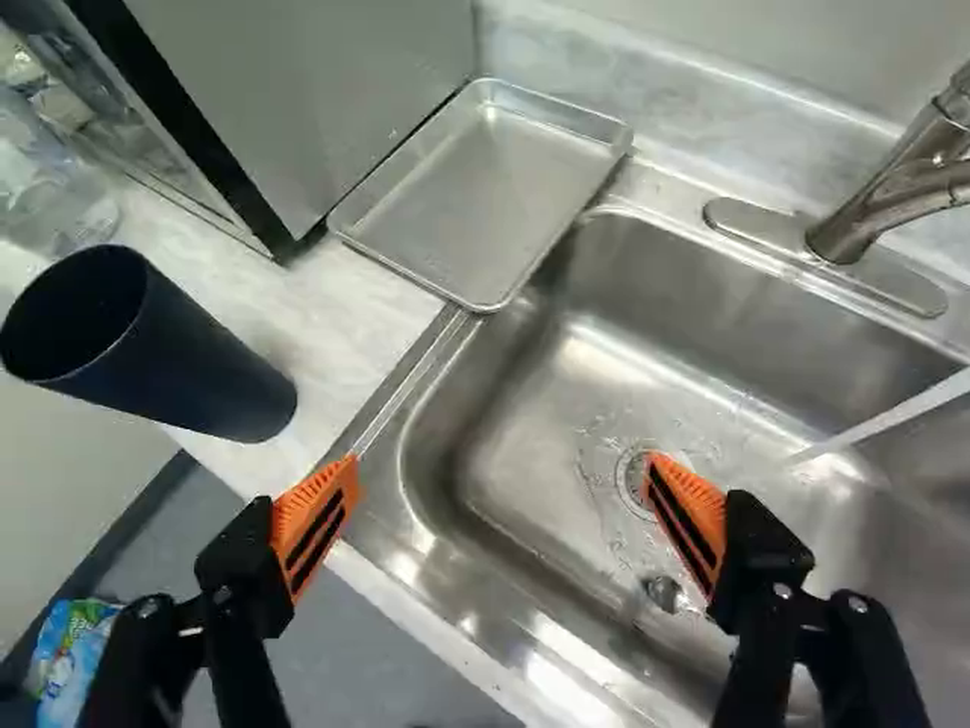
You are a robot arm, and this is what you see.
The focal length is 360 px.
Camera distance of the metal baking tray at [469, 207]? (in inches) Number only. 17.0
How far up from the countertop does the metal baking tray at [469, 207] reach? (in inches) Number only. 0.7
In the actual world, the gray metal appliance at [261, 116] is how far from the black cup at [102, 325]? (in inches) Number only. 7.9
